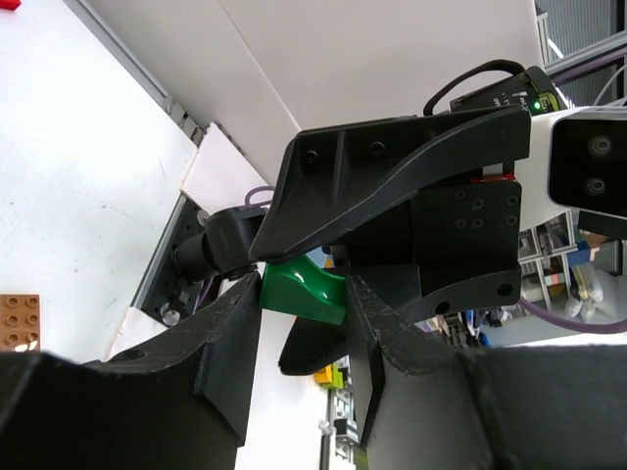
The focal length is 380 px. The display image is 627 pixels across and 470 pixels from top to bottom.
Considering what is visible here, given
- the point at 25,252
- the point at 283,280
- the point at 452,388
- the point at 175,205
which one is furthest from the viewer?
the point at 175,205

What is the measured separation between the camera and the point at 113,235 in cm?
46.0

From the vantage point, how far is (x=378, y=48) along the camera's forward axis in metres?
0.613

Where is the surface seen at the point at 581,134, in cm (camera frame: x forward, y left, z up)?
(16.6, -11.6, 4.6)

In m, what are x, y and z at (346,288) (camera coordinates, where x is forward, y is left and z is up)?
(0.131, -0.010, -0.016)

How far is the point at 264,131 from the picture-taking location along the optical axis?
0.725 meters

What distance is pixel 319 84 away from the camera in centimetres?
65.7

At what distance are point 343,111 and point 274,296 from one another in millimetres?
615

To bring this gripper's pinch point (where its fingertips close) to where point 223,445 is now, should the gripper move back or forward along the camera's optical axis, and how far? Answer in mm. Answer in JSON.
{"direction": "back", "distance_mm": 61}

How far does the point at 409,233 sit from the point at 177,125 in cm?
54.7

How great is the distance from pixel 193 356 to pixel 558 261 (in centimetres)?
494.6

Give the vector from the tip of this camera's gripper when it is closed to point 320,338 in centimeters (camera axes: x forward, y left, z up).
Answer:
(0.3, -0.8, -2.3)

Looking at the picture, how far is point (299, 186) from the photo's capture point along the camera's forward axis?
0.165 meters

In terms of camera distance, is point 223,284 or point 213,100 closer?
point 223,284

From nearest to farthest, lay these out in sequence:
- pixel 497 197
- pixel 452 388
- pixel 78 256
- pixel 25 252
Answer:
1. pixel 452 388
2. pixel 497 197
3. pixel 25 252
4. pixel 78 256

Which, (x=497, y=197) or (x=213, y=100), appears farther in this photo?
(x=213, y=100)

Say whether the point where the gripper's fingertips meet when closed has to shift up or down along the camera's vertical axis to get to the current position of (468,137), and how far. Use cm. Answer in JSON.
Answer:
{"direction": "up", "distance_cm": 5.8}

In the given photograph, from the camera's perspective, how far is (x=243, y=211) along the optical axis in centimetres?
47.5

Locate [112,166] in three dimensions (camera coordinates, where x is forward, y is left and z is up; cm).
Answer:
(48.7, 26.1, 9.4)

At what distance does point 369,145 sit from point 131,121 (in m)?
0.480

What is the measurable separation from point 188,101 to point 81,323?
44.1cm

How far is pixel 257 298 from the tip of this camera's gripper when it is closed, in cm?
2.1

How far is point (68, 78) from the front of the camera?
466 millimetres

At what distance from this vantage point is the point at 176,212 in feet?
1.860

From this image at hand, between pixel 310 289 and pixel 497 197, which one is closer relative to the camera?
pixel 310 289

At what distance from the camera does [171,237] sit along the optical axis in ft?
1.763

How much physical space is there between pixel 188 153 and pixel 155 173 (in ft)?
0.314
